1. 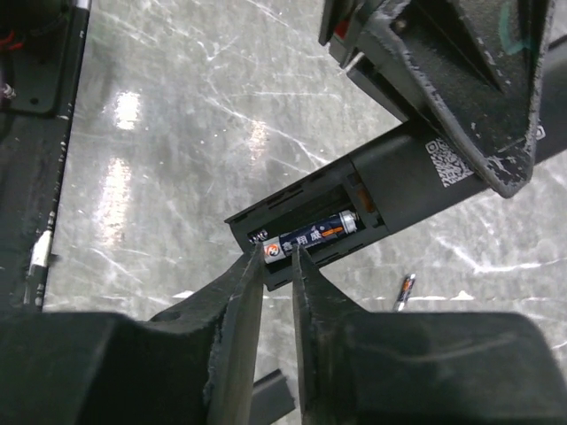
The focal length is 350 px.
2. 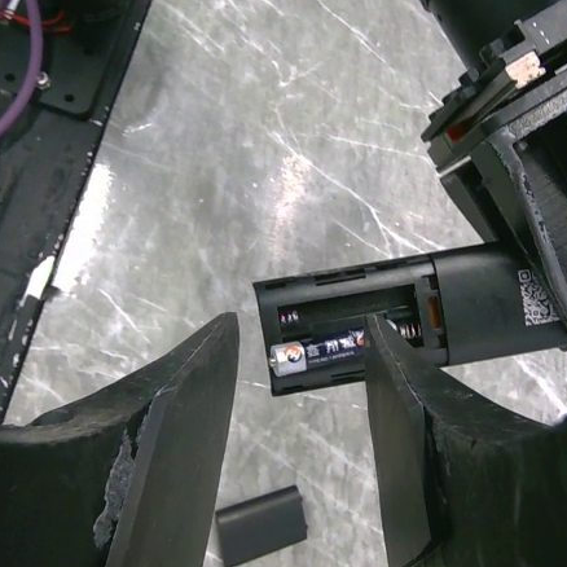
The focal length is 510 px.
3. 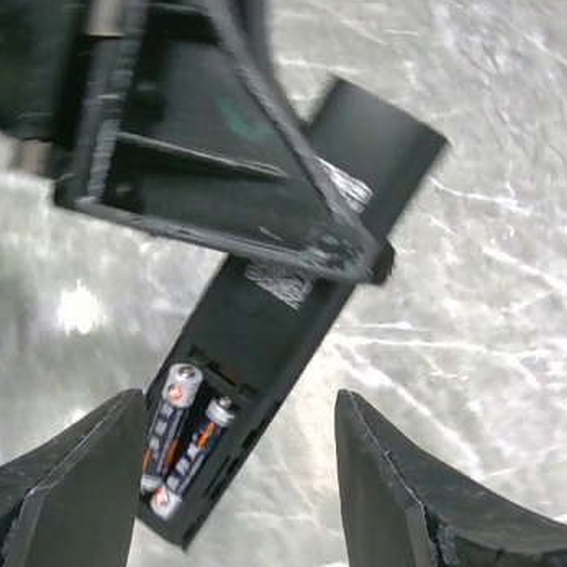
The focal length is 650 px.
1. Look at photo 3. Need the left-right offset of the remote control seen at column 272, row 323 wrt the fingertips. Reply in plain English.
To line the gripper up with the remote control seen at column 272, row 323, it needs to move 0.009 metres right.
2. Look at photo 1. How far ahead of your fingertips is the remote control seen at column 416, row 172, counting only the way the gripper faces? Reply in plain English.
The forward distance from the fingertips along the gripper's axis to the remote control seen at column 416, row 172 is 0.015 metres.
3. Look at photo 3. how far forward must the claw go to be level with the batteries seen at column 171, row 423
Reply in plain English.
The forward distance from the fingertips along the gripper's axis to the batteries seen at column 171, row 423 is 0.023 metres.
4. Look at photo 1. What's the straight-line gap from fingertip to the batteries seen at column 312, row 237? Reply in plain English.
Measured from the fingertips, the batteries seen at column 312, row 237 are 0.018 metres away.
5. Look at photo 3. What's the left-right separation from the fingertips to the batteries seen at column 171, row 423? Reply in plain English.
The left/right gap between the gripper fingers and the batteries seen at column 171, row 423 measures 0.022 metres left.
